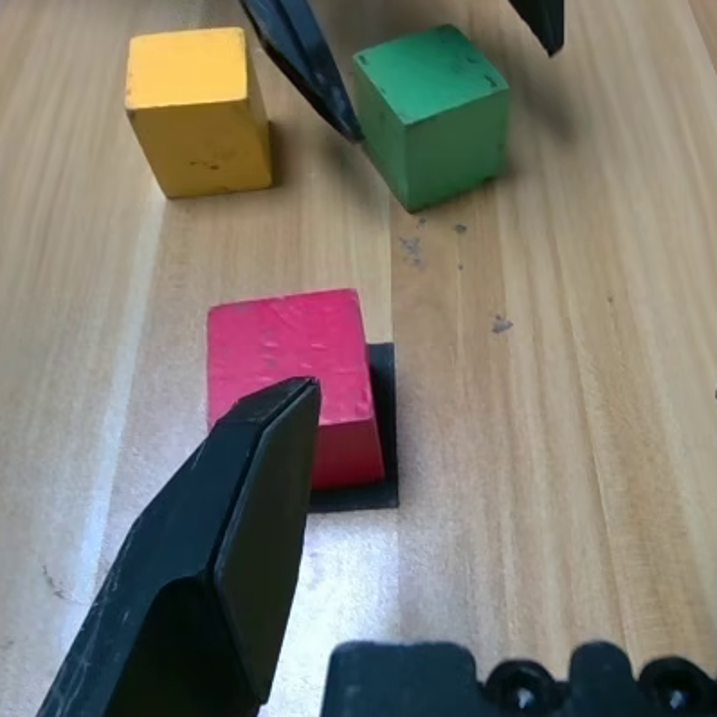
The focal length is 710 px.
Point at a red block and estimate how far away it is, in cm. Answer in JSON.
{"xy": [265, 343], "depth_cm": 17.7}
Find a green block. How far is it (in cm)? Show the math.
Pixel: (433, 96)
Edge pixels: (410, 36), (462, 192)
Span in the image = √((462 - 410)² + (192 - 36)²) = 164 px
Physical span ≈ 5.5 cm
Distance = focal length · physical span / span in the image = 710 · 5.5 / 164 = 23.8 cm
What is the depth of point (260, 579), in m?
0.092
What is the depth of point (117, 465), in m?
0.201
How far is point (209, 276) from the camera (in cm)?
23.6
